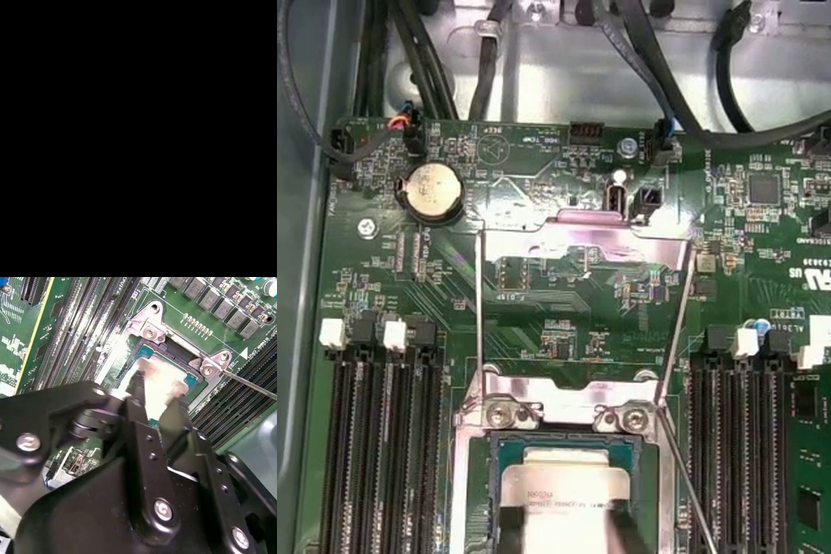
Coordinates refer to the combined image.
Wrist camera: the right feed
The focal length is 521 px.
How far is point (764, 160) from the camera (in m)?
0.196
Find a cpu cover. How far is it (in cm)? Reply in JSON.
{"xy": [584, 231], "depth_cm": 18.8}
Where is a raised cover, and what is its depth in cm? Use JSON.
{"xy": [478, 301], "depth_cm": 18.4}
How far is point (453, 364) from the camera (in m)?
0.183
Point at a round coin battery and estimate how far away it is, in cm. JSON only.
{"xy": [430, 192], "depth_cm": 18.5}
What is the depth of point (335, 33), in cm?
19.3
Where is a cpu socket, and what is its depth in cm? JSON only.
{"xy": [494, 457], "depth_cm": 17.4}
